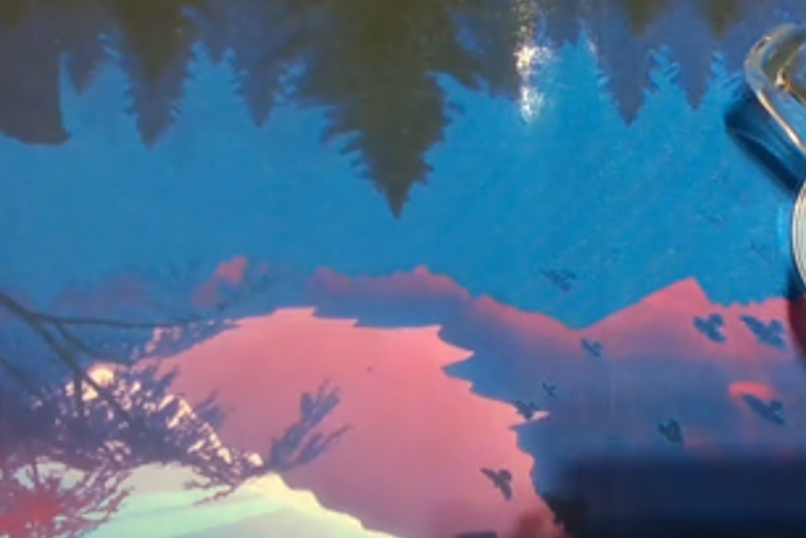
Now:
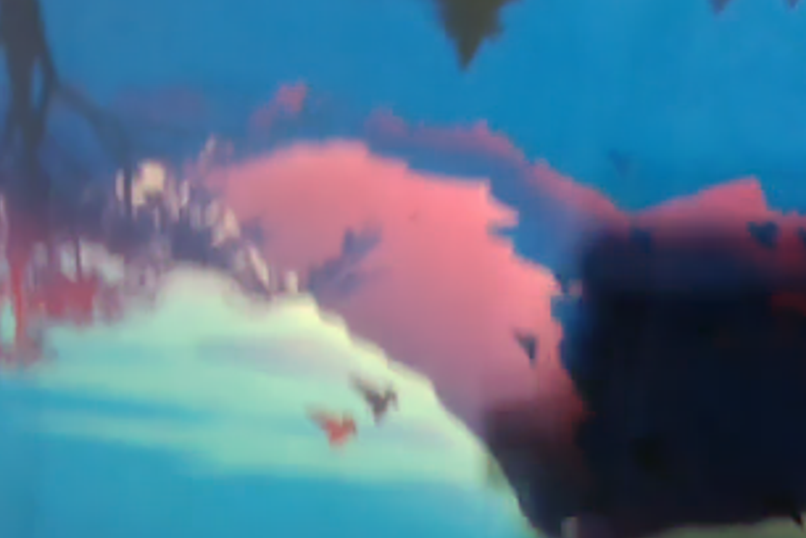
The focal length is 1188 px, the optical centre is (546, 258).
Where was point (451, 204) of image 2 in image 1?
[404, 351]
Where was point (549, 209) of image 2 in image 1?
[500, 340]
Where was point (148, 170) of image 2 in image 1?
[98, 369]
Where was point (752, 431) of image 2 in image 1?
[738, 528]
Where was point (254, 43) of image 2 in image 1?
[189, 226]
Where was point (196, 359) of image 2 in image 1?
out of view
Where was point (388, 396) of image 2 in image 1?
out of view
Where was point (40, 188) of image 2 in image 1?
out of view
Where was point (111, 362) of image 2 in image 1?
out of view
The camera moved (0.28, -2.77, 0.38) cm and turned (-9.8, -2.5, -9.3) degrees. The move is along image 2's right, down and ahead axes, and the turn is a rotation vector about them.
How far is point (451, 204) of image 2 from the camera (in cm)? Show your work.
Same point in image 1: (404, 351)
Lens distortion: small
Without the rotation = (404, 351) rotated by (9.8, 2.5, 9.3) degrees = (459, 128)
Parallax in y = 128 - 204 = -76 px
Pixels from centre = 128 - 258 = -130 px
Depth = (focal length · move down - pixels from centre · move ahead) / parallax = (1188 · (-2.77) - (-130) · 0.38) / (-76) = (-3290.76 - (-49.4)) / (-76) = -3241.36 / (-76) = 42.6 cm
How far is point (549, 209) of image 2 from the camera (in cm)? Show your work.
Same point in image 1: (500, 340)
Lens distortion: small
Without the rotation = (500, 340) rotated by (9.8, 2.5, 9.3) degrees = (556, 133)
Parallax in y = 133 - 209 = -76 px
Pixels from centre = 133 - 258 = -125 px
Depth = (focal length · move down - pixels from centre · move ahead) / parallax = (1188 · (-2.77) - (-125) · 0.38) / (-76) = (-3290.76 - (-47.5)) / (-76) = -3243.26 / (-76) = 42.7 cm
